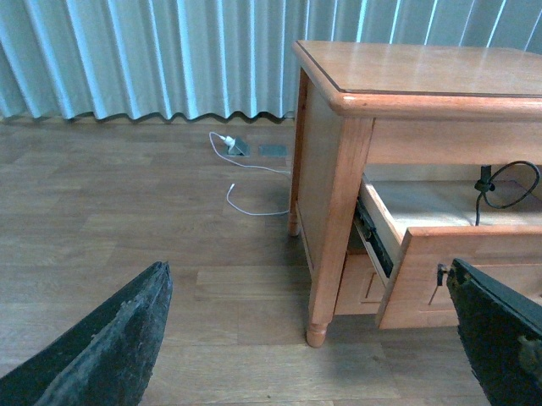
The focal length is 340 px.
Relative to the camera, point x=367, y=103 sits at a depth of 37 centimeters.
From the lens, point x=278, y=102 is about 169 centimeters away.
The range from the camera to point x=72, y=99 is 163 centimeters.
The estimated depth of point x=421, y=381 from the camera is 62 centimeters.
The distance from point x=278, y=102 to point x=90, y=53 is 89 centimeters.
Between point x=90, y=53 and point x=530, y=139, the lens is nearest to point x=530, y=139.
In the real scene, point x=530, y=139 and point x=72, y=99 are separated by 182 centimeters, point to point.
